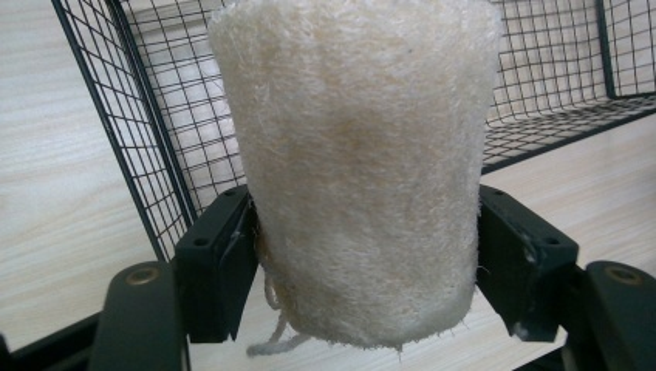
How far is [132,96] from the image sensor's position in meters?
0.19

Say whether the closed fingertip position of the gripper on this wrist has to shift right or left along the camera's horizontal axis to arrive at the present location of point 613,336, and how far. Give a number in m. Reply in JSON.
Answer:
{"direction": "right", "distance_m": 0.033}

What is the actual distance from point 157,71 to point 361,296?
200 mm

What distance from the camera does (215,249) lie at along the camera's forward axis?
0.07m

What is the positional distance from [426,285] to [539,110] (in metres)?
0.28

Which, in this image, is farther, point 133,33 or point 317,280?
point 133,33

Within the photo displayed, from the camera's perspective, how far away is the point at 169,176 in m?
0.21

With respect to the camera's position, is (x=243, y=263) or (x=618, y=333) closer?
(x=618, y=333)

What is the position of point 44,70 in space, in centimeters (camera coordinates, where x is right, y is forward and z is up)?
(-16.0, 18.8, 6.5)

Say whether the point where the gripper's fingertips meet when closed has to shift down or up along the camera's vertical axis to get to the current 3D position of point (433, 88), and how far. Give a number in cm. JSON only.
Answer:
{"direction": "up", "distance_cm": 2.2}

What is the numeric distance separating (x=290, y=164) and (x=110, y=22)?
200mm

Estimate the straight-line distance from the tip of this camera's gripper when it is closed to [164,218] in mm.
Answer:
150

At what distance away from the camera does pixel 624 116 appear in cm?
20.6

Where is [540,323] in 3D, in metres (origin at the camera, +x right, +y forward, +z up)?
(0.045, 0.071, -0.029)

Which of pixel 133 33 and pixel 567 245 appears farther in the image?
pixel 133 33

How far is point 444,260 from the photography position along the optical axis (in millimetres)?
62

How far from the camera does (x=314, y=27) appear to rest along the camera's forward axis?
0.04 metres

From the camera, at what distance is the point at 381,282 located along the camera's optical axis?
0.06m

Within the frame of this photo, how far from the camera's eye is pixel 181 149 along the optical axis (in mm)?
209

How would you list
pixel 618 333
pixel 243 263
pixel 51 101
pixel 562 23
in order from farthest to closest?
pixel 562 23 → pixel 51 101 → pixel 243 263 → pixel 618 333

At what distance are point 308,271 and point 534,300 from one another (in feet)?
0.15

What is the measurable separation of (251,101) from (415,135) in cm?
2.6

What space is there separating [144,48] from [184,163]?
71 mm

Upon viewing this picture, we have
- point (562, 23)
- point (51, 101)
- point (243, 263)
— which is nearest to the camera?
point (243, 263)

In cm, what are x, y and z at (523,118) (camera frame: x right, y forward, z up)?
(16.1, 27.6, 5.6)

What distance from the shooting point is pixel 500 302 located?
0.08m

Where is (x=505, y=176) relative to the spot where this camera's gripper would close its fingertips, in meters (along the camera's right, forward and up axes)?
(0.136, 0.163, 0.015)
